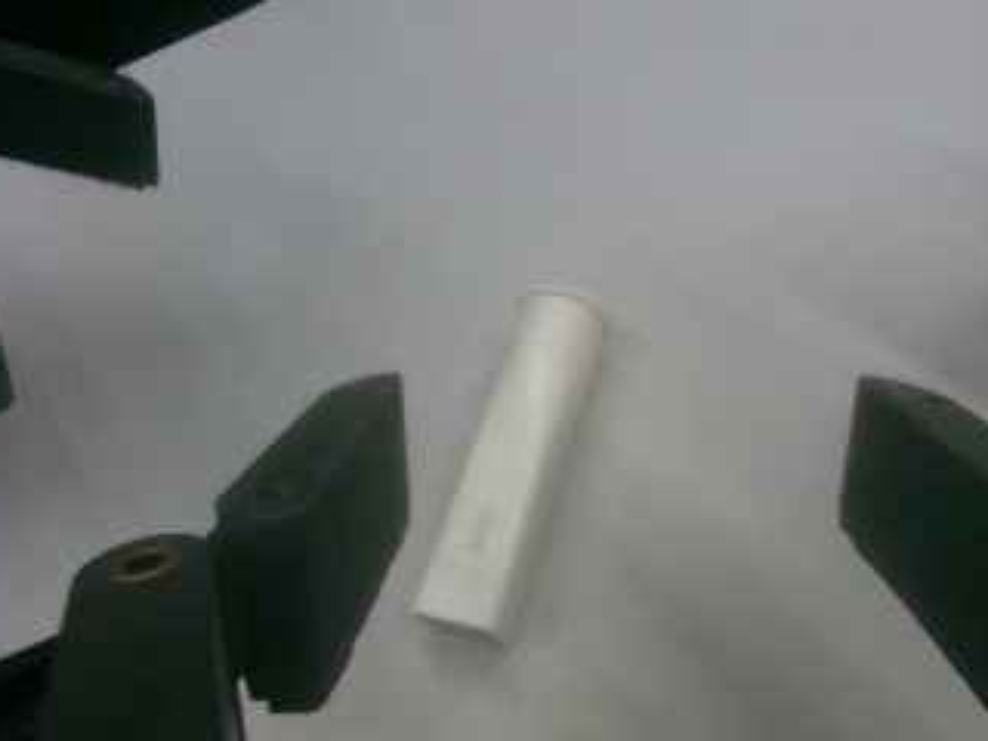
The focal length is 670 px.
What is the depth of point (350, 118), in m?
0.283
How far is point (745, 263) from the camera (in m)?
0.212
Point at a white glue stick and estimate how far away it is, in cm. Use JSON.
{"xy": [477, 578], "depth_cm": 14.2}
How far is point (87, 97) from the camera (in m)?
0.146
